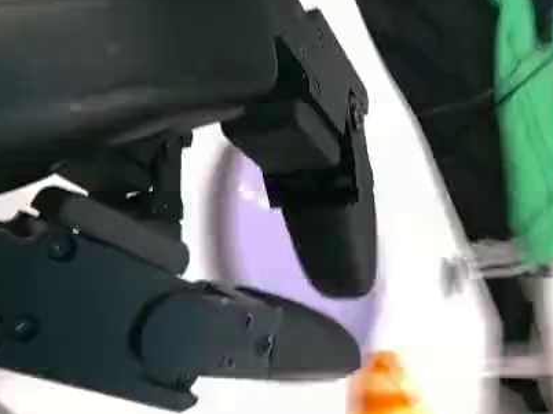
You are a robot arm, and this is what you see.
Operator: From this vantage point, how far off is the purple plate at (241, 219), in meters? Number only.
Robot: 0.359
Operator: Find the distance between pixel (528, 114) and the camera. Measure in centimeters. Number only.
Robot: 85.9
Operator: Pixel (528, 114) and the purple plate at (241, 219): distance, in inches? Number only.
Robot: 26.5
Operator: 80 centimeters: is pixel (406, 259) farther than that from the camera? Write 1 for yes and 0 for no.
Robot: 0
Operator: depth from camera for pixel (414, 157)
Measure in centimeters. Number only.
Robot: 68.6
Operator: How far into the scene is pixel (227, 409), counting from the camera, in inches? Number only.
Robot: 12.5
